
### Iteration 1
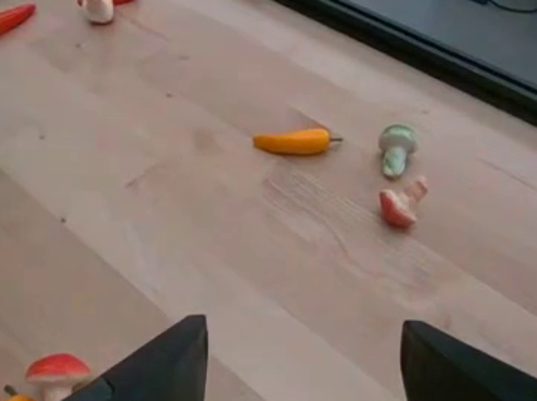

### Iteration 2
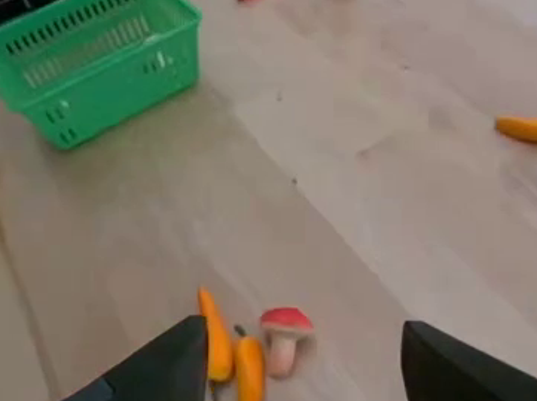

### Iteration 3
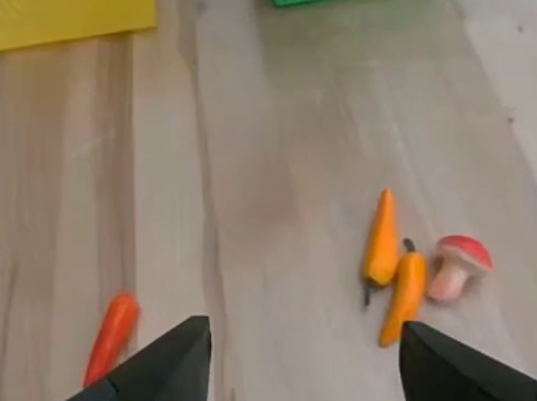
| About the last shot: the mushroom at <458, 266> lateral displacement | Right 8.5 cm. |
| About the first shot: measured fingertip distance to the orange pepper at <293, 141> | 25.2 cm. |
